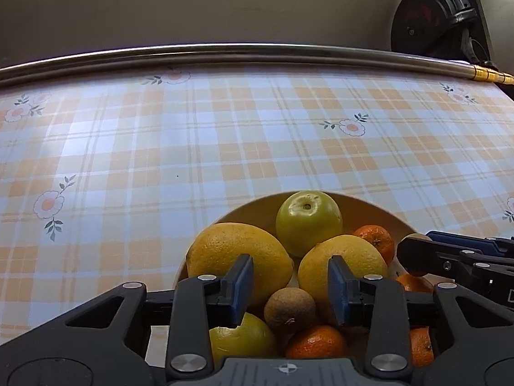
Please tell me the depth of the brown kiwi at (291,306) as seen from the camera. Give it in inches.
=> Approximately 6.8 inches.
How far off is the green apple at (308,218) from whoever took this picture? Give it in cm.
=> Approximately 22.4 centimeters.
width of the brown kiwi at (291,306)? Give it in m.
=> Approximately 0.029 meters.
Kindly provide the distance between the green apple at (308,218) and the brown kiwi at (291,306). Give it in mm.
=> Approximately 68 millimeters.
